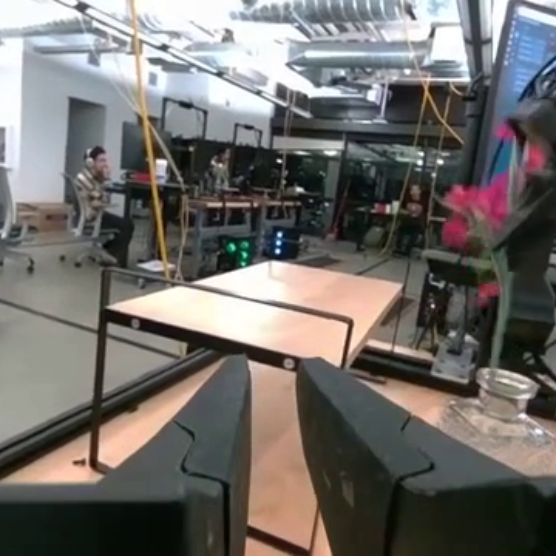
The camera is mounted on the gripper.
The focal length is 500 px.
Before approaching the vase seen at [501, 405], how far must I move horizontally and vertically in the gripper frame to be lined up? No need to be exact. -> 21 cm to the right, 17 cm down
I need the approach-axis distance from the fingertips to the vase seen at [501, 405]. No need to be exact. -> 24 cm
